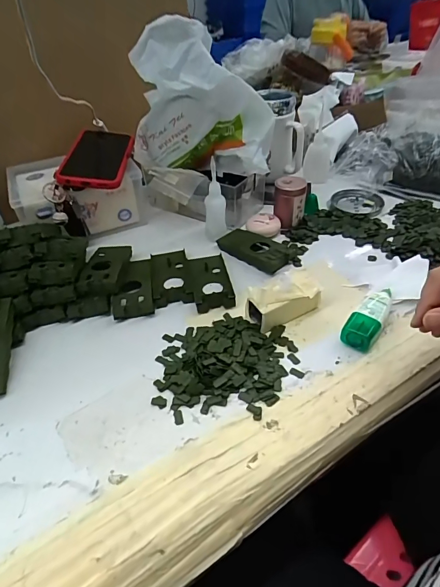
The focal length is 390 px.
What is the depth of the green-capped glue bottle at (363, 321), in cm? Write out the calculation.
Opposite edges: (389, 289), (349, 347)
Physical span ≈ 7.5 cm
Span in the image = √((389 − 349)² + (347 − 289)²) = 70 px
Depth = focal length × physical span ÷ span in the image = 390 × 7.5 ÷ 70 = 41.8 cm
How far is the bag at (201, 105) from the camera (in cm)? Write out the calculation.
Opposite edges: (191, 18), (191, 169)
Physical span ≈ 20.5 cm
Span in the image = 169 − 18 = 151 px
Depth = focal length × physical span ÷ span in the image = 390 × 20.5 ÷ 151 = 52.9 cm
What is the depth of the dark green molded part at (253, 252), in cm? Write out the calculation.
Opposite edges: (225, 234), (286, 265)
Physical span ≈ 9.2 cm
Span in the image = √((286 − 225)² + (265 − 234)²) = 68 px
Depth = focal length × physical span ÷ span in the image = 390 × 9.2 ÷ 68 = 52.8 cm
